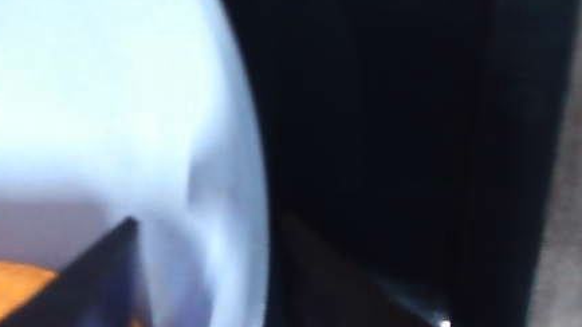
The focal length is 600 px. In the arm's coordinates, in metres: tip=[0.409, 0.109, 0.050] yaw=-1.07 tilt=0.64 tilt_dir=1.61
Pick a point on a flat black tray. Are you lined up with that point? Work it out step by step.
Flat black tray: pixel (397, 103)
Going straight down, the gripper lands at: (211, 234)
Offset right in the picture ≈ 0.033 m
Offset up in the picture ≈ 0.029 m
Picture right, in the arm's axes = (cos(yaw), sin(yaw)) = (cos(-1.07), sin(-1.07)) = (0.480, -0.877)
Picture up, in the arm's axes = (-sin(yaw), cos(yaw)) = (0.877, 0.480)
Move = offset right × picture right + offset up × picture up = 0.033 × (0.480, -0.877) + 0.029 × (0.877, 0.480) = (0.041, -0.015) m
New position = tip + move = (0.409, 0.109) + (0.041, -0.015) = (0.450, 0.094) m
Length of the move = √(0.041² + (-0.015)²) = 0.044 m
Lined up (within 0.02 m)? 0.044 ≥ 0.02, so no
